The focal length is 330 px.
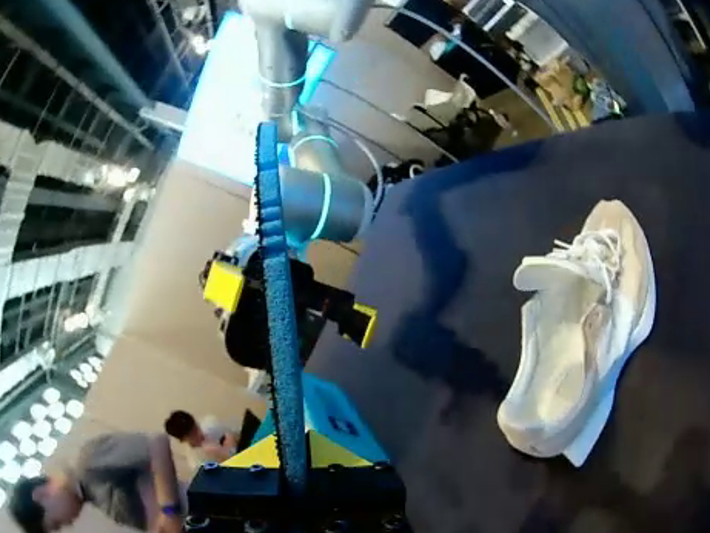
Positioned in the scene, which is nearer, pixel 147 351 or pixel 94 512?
pixel 94 512

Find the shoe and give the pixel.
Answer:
(581, 330)

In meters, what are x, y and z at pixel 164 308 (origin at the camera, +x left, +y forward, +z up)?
(1.539, 2.302, -0.317)

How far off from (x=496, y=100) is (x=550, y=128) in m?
0.81

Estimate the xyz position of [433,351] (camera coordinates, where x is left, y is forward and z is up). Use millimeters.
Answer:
(-142, 551, -146)

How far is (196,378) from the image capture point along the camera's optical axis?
2.41m

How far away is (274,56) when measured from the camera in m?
0.43

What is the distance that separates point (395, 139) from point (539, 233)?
2095 mm

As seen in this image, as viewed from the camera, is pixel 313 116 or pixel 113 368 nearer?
pixel 313 116

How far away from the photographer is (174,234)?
2.21 metres

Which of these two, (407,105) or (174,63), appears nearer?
(407,105)

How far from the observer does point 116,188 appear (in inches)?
197.63

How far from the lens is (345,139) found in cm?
225.2

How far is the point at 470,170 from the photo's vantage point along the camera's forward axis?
0.71 meters

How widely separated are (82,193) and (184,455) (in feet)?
16.67

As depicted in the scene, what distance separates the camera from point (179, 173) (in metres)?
2.12

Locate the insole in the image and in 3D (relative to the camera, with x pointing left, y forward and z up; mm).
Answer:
[281, 301], at (18, 79, -9)

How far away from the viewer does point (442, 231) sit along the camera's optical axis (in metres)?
0.71

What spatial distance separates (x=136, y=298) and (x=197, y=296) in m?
0.56
